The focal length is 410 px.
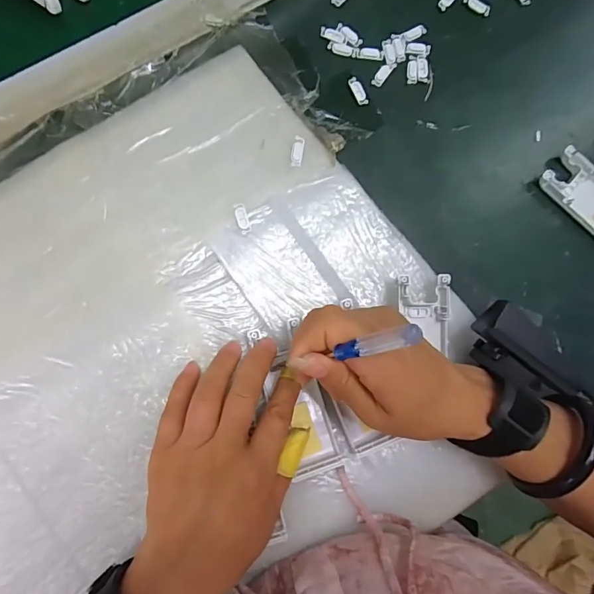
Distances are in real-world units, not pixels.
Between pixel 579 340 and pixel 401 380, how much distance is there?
197mm

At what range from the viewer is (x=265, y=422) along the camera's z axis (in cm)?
25.8

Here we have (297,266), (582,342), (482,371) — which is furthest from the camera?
(582,342)

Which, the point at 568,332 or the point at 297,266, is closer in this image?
the point at 297,266

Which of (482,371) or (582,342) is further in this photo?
(582,342)

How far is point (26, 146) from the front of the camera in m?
0.289

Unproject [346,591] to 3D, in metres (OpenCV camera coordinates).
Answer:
(0.028, 0.171, 0.240)

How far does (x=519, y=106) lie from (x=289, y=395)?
311 mm

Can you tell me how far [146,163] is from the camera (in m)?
0.301

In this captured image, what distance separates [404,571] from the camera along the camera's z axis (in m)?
0.237

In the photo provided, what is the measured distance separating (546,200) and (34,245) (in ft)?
1.310

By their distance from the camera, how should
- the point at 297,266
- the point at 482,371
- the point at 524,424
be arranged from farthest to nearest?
the point at 297,266
the point at 482,371
the point at 524,424

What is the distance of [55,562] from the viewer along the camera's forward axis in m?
0.263

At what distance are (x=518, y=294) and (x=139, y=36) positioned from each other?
36.0cm

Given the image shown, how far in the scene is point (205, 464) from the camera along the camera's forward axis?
0.237 metres

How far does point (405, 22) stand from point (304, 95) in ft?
0.359

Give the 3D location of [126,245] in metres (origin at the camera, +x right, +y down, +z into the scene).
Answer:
(-0.123, -0.037, 0.290)

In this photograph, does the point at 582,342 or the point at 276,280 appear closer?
the point at 276,280

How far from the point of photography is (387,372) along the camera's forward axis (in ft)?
0.758

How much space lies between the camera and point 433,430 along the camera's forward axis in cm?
25.0

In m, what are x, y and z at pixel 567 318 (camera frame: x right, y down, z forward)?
(0.215, 0.018, 0.344)

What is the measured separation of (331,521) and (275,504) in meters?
0.058

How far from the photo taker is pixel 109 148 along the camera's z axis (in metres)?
0.297
